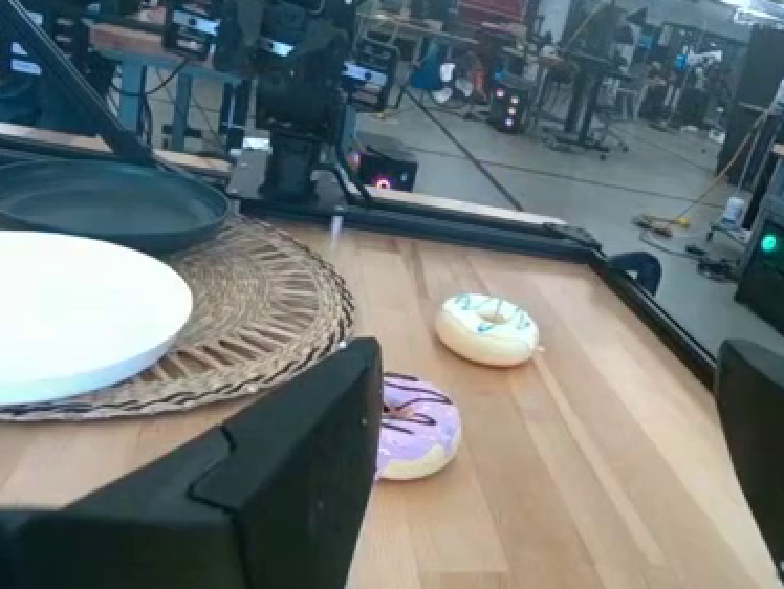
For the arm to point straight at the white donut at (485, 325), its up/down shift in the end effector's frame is 7.1 in down.
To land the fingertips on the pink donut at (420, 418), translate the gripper 1.6 in left, 6.5 in down and 9.4 in forward.
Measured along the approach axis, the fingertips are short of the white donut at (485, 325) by 15.3 in.
